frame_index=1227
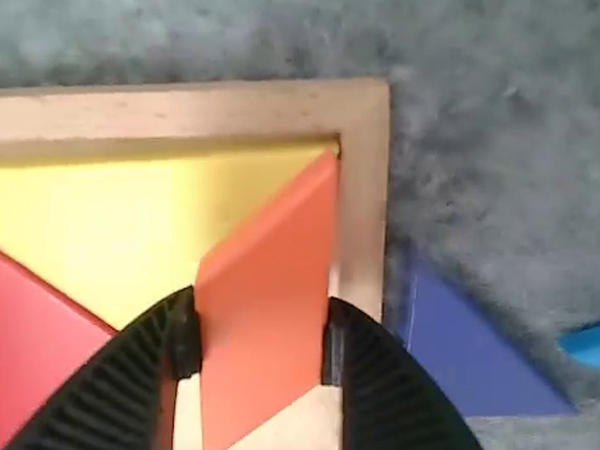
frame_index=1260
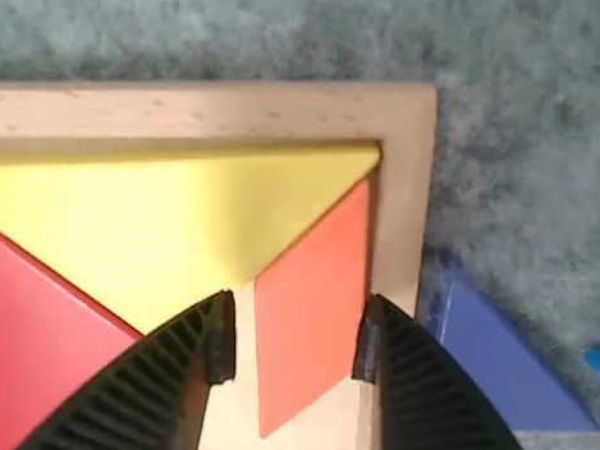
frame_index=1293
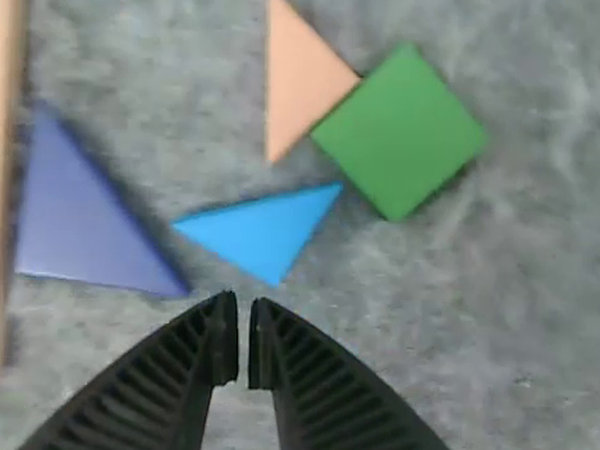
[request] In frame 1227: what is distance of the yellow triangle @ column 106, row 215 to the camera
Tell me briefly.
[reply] Approximately 13.0 centimeters.
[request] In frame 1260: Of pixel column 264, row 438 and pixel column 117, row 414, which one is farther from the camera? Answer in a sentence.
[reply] It's pixel column 264, row 438.
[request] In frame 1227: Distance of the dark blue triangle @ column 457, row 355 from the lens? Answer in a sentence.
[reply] The dark blue triangle @ column 457, row 355 sits about 14.5 centimeters away.
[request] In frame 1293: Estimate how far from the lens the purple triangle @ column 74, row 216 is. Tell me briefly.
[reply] Around 15.6 centimeters.
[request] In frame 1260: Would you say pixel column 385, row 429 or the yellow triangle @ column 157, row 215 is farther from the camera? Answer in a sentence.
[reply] My answer is the yellow triangle @ column 157, row 215.
